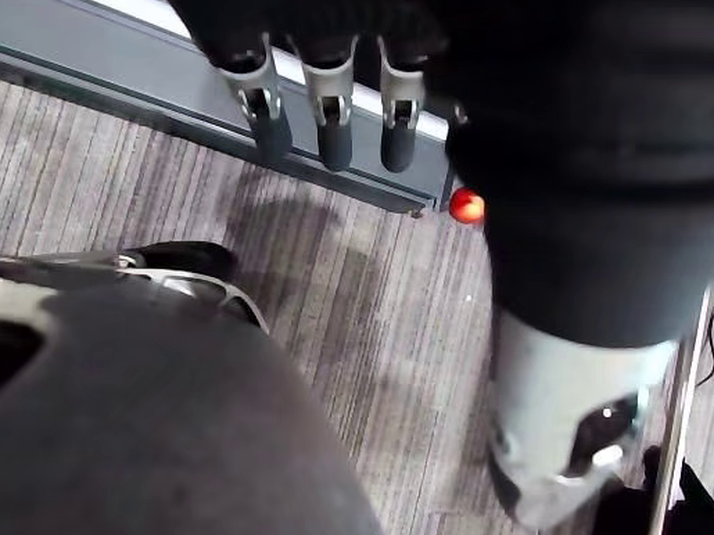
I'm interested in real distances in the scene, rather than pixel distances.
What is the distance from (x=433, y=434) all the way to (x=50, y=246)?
0.57 m

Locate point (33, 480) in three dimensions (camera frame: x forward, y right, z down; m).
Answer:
(0.069, -0.051, 0.034)

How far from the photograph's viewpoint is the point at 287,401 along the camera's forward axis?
4.76 inches

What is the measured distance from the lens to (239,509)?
7.7cm

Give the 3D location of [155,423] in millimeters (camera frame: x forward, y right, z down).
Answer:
(88, -40, 31)

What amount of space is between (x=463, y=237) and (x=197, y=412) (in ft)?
1.95

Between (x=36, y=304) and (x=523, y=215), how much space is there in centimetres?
11.4

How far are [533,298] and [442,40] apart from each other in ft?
0.14

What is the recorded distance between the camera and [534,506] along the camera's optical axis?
9.5 cm

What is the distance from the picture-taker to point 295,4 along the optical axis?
73 millimetres

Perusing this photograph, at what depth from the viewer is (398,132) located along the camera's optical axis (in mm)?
167

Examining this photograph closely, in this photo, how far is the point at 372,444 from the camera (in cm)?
62.6

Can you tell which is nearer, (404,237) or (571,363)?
(571,363)

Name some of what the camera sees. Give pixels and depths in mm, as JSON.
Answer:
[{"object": "floor", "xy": [93, 196], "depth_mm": 533}]

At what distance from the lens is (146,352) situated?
0.11 metres

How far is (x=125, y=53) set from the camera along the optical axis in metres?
0.41

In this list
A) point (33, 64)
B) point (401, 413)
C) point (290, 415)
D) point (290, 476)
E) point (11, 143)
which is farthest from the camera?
point (401, 413)

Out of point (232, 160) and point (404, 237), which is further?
point (404, 237)
